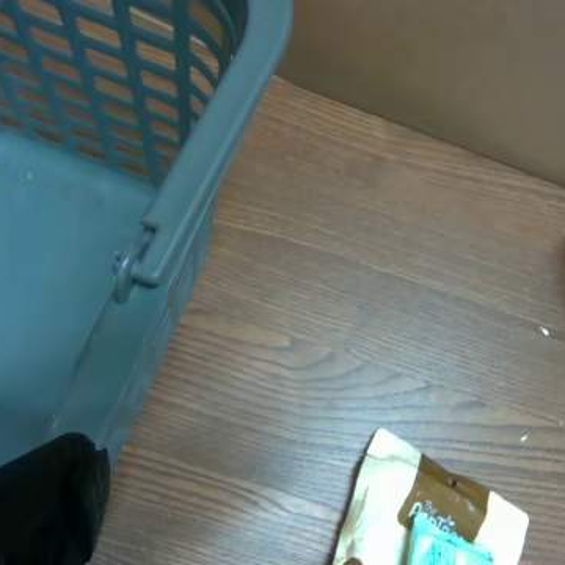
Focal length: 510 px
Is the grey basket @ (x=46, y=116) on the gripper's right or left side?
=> left
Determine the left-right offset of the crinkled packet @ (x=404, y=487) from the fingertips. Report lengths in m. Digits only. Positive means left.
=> -0.047
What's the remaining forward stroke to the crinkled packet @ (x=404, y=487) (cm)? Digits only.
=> 23.0
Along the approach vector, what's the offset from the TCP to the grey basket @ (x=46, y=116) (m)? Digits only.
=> 0.333
